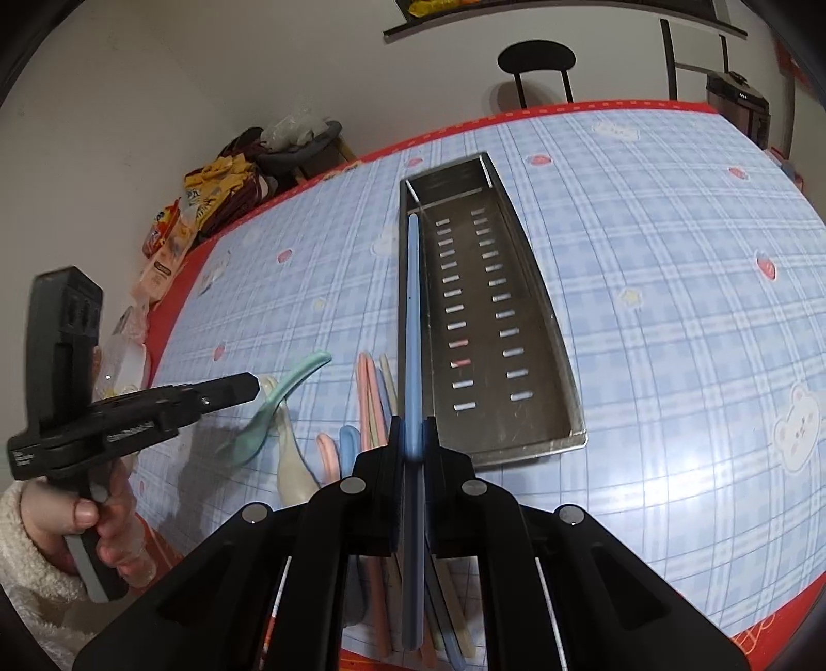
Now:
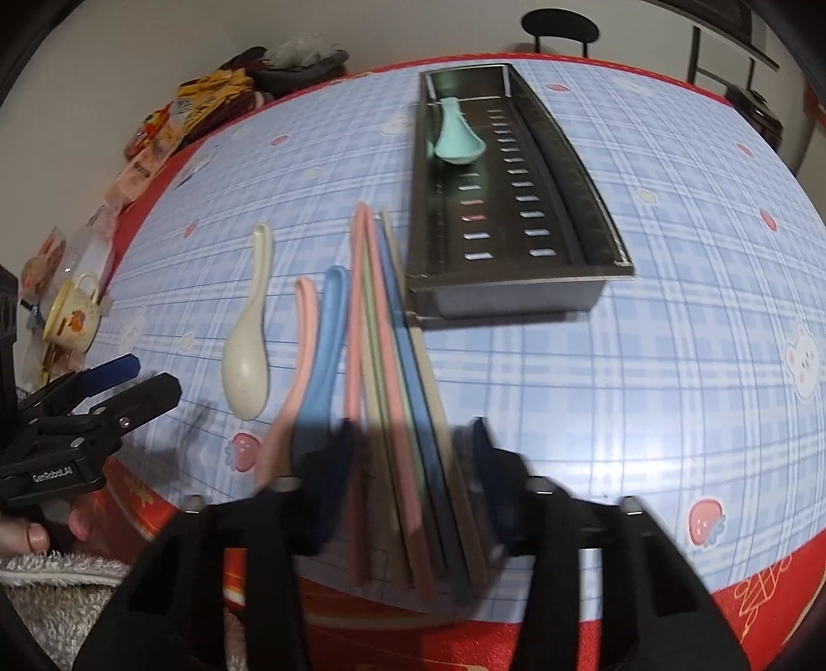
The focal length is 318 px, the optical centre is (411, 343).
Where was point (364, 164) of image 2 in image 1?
[362, 297]
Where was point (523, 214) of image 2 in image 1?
[505, 354]
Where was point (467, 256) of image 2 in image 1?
[456, 407]
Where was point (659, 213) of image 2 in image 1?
[643, 316]
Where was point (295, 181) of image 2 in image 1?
[304, 313]
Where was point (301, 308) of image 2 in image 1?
[325, 462]
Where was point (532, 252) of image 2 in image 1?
[512, 396]
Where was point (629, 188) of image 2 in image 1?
[612, 292]
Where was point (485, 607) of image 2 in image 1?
out of view
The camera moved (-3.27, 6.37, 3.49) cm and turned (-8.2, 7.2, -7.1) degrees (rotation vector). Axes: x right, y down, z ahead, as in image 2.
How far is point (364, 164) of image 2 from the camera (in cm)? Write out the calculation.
Match in image 1: (362, 297)
Lens distortion: too large to triangulate
Estimated depth ≈ 24.3 cm
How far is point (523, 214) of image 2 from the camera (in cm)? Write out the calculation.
Match in image 1: (505, 354)
Lens distortion: too large to triangulate
Estimated depth ≈ 18.0 cm
